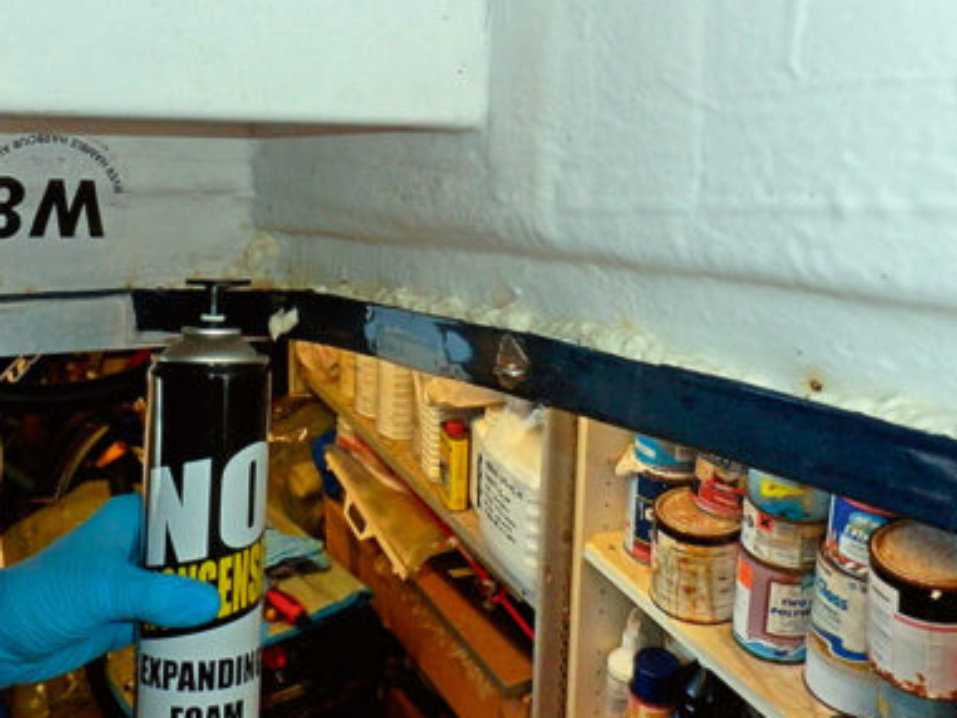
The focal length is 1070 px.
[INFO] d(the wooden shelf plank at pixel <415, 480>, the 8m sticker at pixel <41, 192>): 74.1 cm
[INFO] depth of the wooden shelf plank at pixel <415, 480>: 129.4 cm
